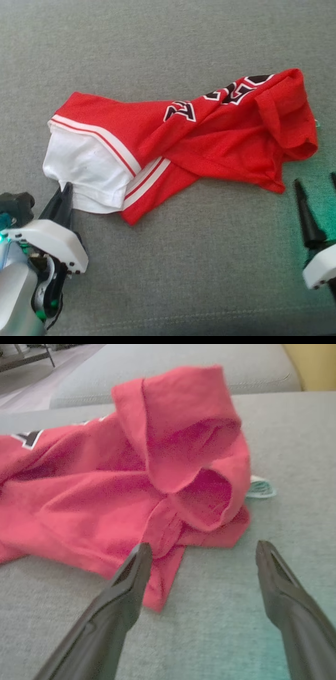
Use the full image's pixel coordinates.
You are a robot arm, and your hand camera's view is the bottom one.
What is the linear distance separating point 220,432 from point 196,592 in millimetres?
97

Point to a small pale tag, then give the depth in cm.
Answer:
(259, 487), 18.7 cm

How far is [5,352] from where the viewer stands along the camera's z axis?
293.7cm

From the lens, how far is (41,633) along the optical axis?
148mm

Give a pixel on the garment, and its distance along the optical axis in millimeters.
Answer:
[84, 497], 178 millimeters

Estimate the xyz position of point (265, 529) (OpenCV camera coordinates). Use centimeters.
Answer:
(6.4, 1.2, 16.3)

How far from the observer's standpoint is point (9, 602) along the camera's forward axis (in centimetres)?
16.5

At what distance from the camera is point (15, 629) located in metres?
0.153

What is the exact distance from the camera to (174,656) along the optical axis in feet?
0.408

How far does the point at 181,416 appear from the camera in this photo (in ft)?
0.505

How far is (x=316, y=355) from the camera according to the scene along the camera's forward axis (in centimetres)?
46.8

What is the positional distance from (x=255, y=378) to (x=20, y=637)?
54.4 centimetres

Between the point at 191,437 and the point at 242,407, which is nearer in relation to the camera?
the point at 191,437

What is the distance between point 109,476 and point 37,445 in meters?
0.066

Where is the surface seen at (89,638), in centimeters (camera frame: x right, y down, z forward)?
(-2.0, 3.3, 6.8)

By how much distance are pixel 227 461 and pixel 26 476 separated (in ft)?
0.508

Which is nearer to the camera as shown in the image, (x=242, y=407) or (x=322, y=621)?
(x=322, y=621)

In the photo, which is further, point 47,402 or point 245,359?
point 47,402

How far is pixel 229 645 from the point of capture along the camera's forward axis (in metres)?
0.122
